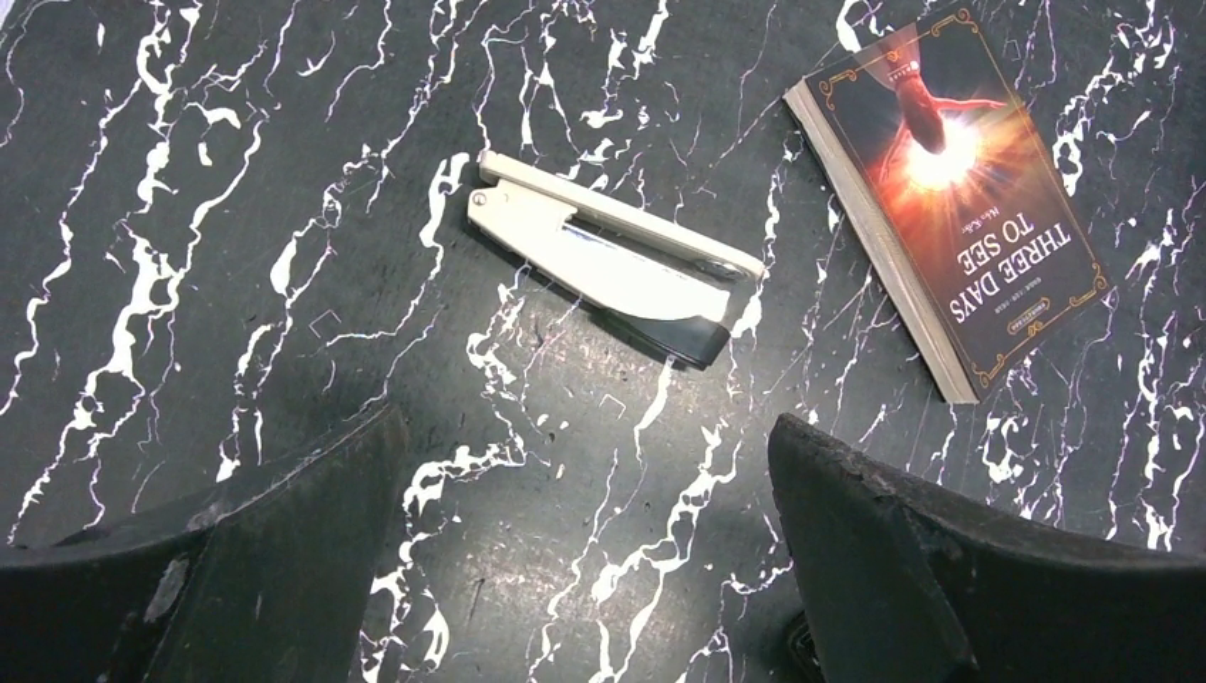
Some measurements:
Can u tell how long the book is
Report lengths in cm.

20.7 cm

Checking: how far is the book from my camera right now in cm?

36.0 cm

